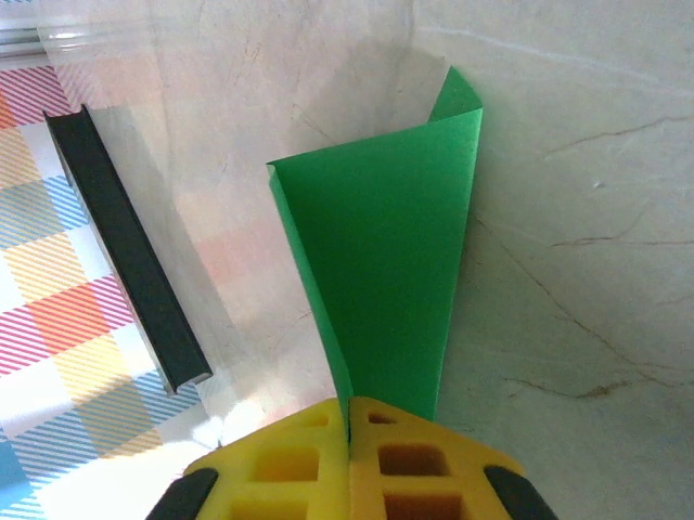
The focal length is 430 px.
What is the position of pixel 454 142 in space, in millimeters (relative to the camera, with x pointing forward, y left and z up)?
(83, -22, 23)

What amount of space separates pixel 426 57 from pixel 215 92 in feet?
0.396

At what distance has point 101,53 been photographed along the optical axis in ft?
1.077

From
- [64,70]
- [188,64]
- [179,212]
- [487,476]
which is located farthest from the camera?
[64,70]

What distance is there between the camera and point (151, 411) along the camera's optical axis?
0.698 metres

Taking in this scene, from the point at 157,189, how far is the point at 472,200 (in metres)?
0.309

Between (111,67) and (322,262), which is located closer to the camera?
(322,262)

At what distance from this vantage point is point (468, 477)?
6.0 centimetres

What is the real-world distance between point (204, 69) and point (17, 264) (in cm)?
62.8

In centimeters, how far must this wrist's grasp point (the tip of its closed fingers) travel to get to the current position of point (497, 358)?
4.0

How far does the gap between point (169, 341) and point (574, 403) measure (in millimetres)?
441

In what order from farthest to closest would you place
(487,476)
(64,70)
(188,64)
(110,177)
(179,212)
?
(64,70) → (110,177) → (179,212) → (188,64) → (487,476)

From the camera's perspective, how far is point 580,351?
84 millimetres

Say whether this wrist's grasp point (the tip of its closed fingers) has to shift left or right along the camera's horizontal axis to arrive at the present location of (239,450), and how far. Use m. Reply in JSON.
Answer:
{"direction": "left", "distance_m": 0.018}

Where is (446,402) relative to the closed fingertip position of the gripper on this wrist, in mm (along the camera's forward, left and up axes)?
(35, -30, -7)

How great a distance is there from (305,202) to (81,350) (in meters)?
0.707

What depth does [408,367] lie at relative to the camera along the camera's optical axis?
11.2 cm

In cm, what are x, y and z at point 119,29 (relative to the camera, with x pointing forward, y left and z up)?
(26.3, 13.9, 14.5)

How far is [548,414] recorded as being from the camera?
0.097 meters

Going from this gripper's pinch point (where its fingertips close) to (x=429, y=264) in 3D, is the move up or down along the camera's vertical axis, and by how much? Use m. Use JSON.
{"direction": "up", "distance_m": 0.034}

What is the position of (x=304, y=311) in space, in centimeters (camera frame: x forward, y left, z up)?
(19.1, 1.7, -2.2)

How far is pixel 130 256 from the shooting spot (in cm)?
46.9

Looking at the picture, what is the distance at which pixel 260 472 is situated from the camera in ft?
0.227

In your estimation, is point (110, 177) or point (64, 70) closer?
point (110, 177)

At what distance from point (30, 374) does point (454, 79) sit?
0.752 metres

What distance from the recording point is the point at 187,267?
1.194 ft

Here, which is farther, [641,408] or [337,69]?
[337,69]
